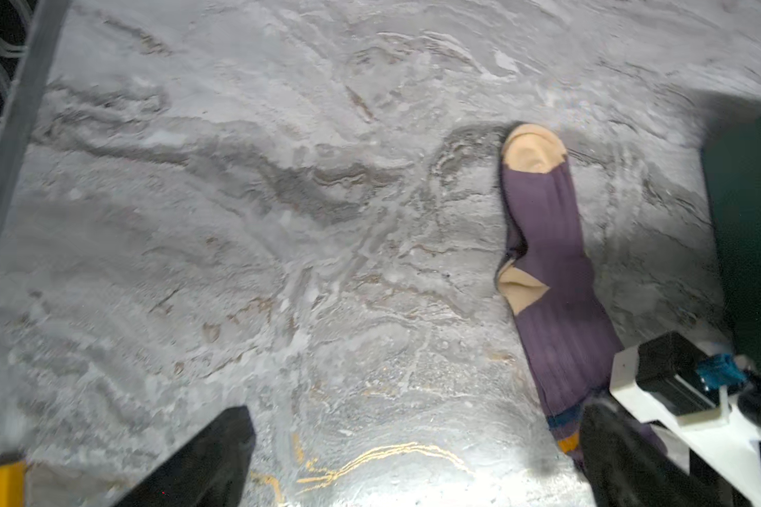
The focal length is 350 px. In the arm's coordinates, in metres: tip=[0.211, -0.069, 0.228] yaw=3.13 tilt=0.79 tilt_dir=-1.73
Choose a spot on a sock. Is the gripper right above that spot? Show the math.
Sock: pixel (548, 262)
Where the gripper would land: (379, 378)
Gap right in the picture ≈ 0.167 m
Gap up in the picture ≈ 0.101 m
Picture right, in the arm's axes = (cos(yaw), sin(yaw)) = (cos(3.13), sin(3.13)) = (-1.000, 0.012)
Picture up, in the arm's axes = (-sin(yaw), cos(yaw)) = (-0.012, -1.000)
Move = gap right × picture right + gap up × picture up = 0.167 × (-1.000, 0.012) + 0.101 × (-0.012, -1.000) = (-0.168, -0.099) m
New position = tip + move = (0.211, -0.069) + (-0.168, -0.099) = (0.043, -0.168) m
Distance to move = √((-0.168)² + (-0.099)²) = 0.195 m
Lined up (within 0.02 m)? 0.195 ≥ 0.02, so no
